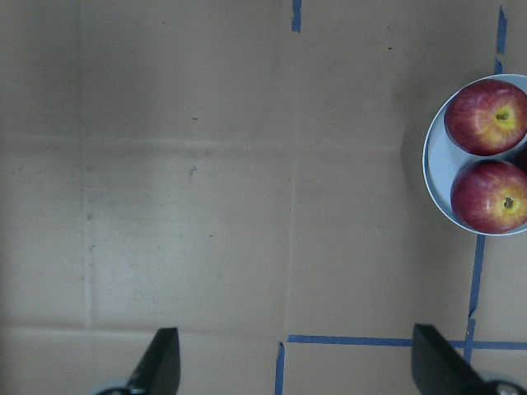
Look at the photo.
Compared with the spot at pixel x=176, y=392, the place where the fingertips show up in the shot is higher.
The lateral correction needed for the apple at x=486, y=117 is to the right.
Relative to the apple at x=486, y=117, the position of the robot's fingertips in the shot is lower.
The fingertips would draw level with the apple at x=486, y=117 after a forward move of 23.2 cm.
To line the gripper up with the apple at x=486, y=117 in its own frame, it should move 20.6 cm right and 11.2 cm up.
